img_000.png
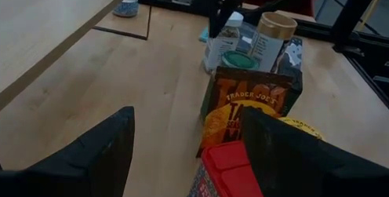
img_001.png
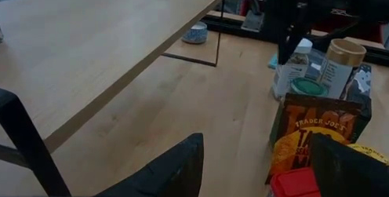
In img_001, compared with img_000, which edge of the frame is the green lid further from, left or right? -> left
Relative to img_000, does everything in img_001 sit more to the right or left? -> right
